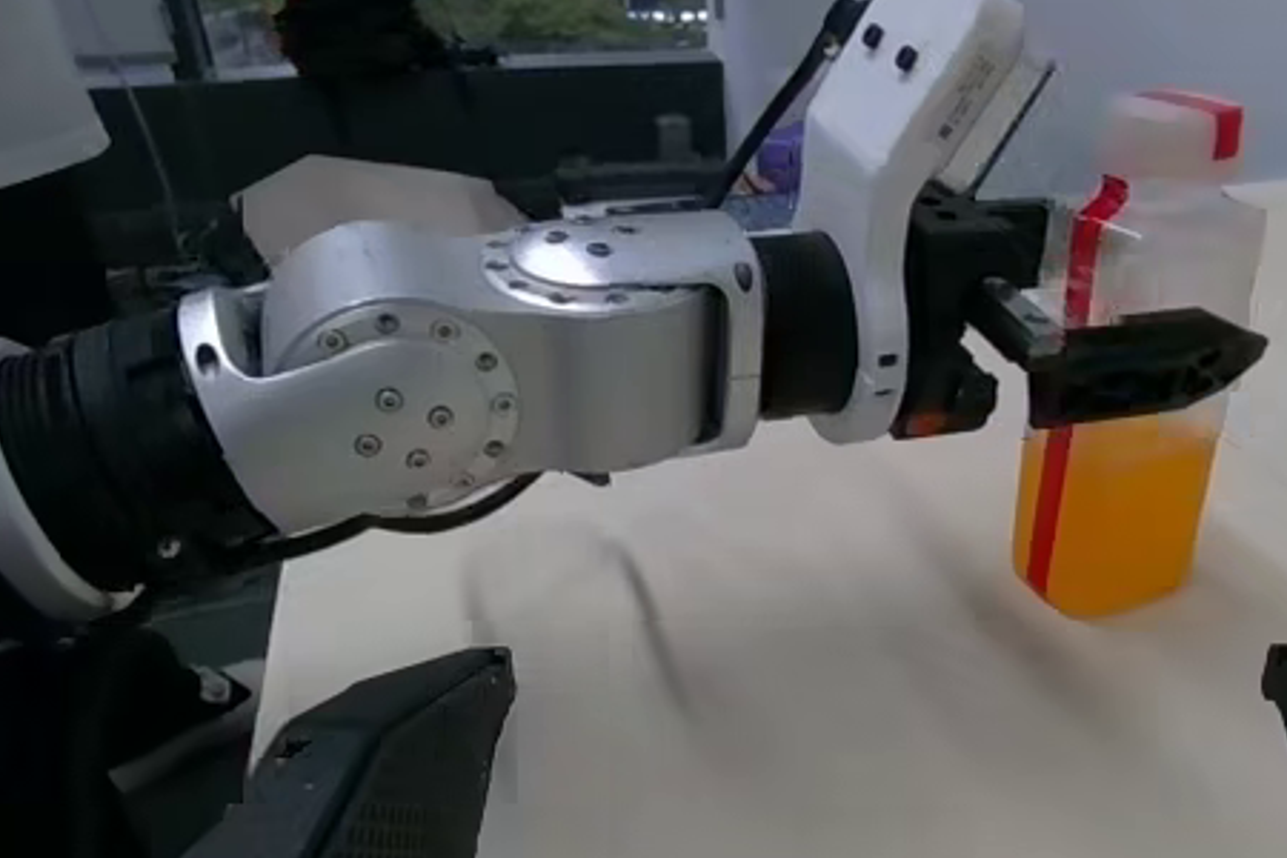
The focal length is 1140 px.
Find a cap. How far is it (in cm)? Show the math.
Pixel: (1165, 132)
Edge pixels: (1106, 132), (1243, 138)
Apparent size = √((1243 - 1106)² + (138 - 132)²) = 137 px
Actual size ≈ 4.1 cm
Distance = focal length × actual size / apparent size = 1140 × 4.1 / 137 = 34.1 cm
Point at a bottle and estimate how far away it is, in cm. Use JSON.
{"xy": [1113, 490], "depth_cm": 36.7}
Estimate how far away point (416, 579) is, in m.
0.399
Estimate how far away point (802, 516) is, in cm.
43.4
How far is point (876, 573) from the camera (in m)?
0.402
